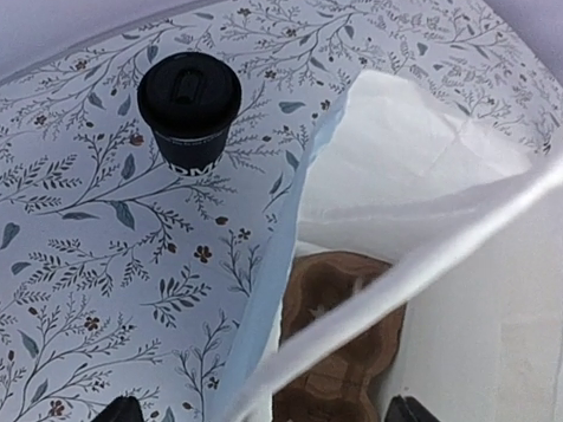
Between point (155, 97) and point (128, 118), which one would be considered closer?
point (155, 97)

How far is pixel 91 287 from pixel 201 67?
228 millimetres

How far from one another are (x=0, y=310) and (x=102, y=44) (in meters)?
0.353

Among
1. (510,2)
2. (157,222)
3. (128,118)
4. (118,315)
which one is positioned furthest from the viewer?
(510,2)

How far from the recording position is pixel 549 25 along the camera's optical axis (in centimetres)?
62.2

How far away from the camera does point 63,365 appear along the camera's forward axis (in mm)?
318

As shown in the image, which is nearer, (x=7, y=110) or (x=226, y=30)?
(x=7, y=110)

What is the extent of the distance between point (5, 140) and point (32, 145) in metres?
0.041

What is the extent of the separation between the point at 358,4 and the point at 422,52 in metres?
0.128

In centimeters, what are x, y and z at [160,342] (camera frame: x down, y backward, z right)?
(12.1, -34.6, -11.1)

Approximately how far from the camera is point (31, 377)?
1.006 ft

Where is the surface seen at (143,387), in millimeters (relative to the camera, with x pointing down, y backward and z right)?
(160, -327, -124)

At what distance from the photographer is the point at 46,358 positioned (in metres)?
0.317

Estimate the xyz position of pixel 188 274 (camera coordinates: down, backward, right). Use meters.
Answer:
(0.061, -0.374, -0.088)

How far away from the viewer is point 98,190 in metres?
0.390

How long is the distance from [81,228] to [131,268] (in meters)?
0.069

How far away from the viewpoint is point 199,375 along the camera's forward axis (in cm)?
34.1

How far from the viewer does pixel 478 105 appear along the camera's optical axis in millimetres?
538

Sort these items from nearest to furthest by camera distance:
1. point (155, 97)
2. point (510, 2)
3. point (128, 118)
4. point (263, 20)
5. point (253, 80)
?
point (155, 97) → point (128, 118) → point (253, 80) → point (263, 20) → point (510, 2)

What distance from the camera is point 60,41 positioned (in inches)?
17.92

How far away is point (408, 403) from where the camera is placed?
8.6cm

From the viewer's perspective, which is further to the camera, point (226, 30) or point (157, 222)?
point (226, 30)

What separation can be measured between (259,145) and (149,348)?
0.794ft
